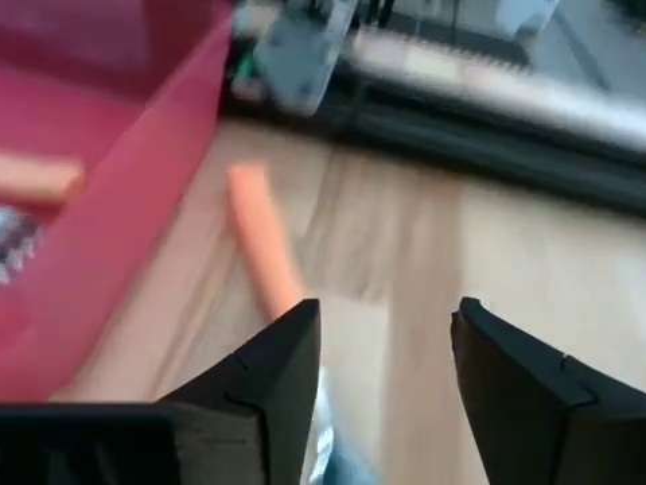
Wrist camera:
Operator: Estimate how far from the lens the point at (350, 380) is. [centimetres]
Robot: 17.1 centimetres
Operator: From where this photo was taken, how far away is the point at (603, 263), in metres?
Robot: 0.240 metres
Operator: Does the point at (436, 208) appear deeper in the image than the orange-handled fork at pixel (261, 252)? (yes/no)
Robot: yes
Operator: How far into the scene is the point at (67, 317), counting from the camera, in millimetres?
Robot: 133 millimetres
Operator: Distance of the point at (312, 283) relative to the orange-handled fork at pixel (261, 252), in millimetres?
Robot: 27 millimetres
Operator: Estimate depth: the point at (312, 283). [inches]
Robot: 7.8 inches
